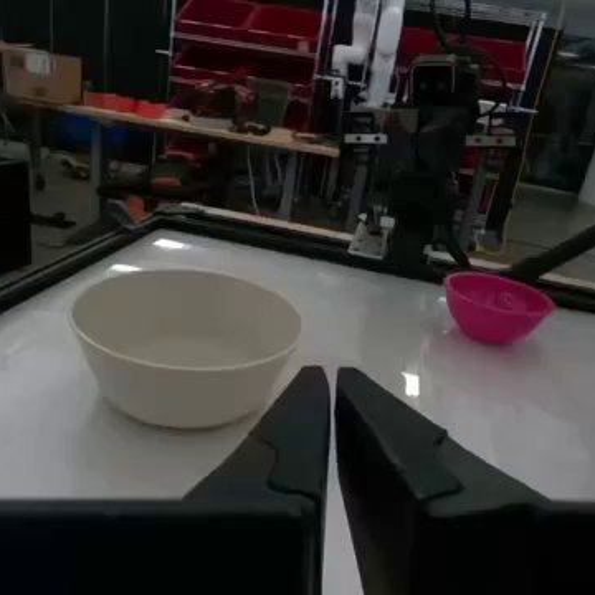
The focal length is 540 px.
The magenta bowl measures 9.3 centimetres across.
Measured from the camera, the magenta bowl is 54.3 centimetres away.
